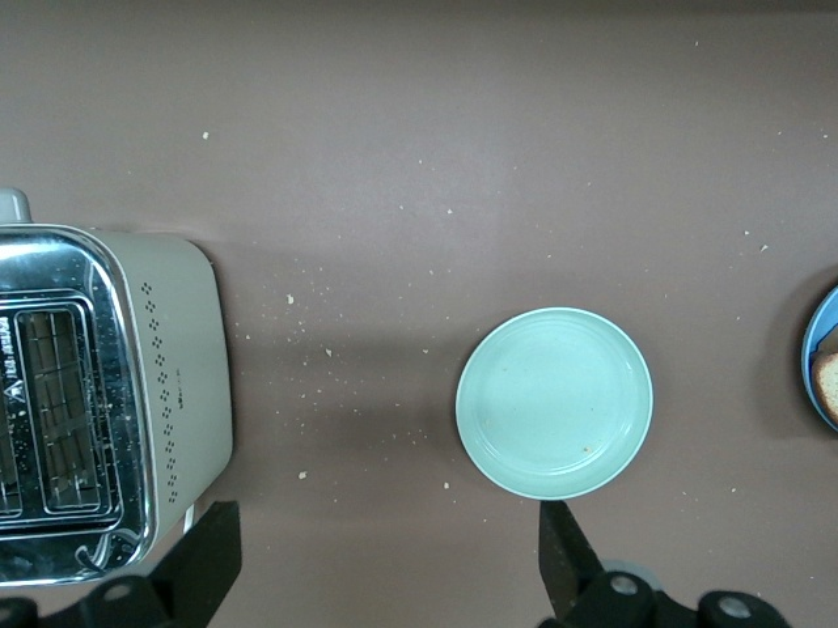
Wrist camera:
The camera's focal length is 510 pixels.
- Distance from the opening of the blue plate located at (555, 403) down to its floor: 14 mm
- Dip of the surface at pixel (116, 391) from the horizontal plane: 12 deg
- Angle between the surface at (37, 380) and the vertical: 28 deg
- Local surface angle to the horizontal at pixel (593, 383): 4 deg
